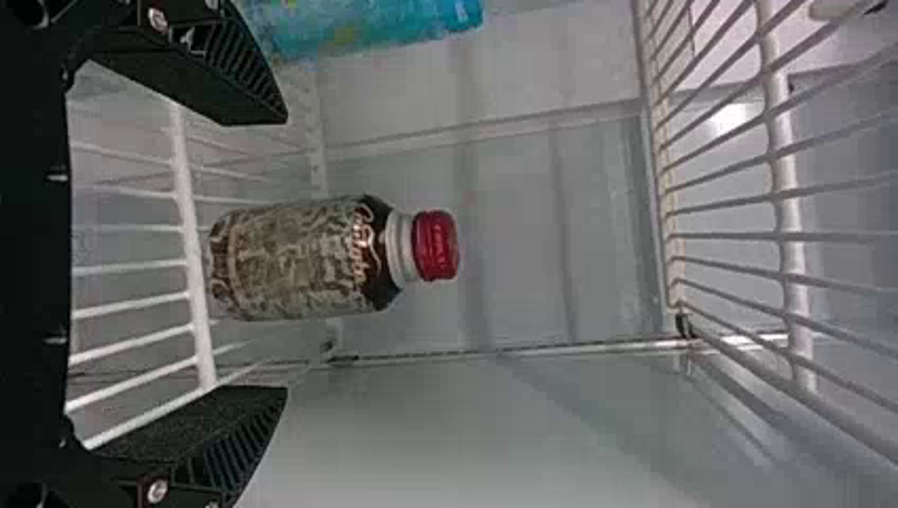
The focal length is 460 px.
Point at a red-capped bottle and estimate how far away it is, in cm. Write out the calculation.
Position in the image: (322, 259)
Endpoints: (209, 271), (455, 243)
Span in pixels = sqrt((455 - 209)^2 + (271 - 243)^2) = 248 px
Physical span: about 12.9 cm
Depth = focal length * physical span / span in pixels = 460 * 12.9 / 248 = 23.9 cm
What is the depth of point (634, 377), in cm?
27.6
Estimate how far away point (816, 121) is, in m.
0.351
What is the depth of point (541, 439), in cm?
20.2
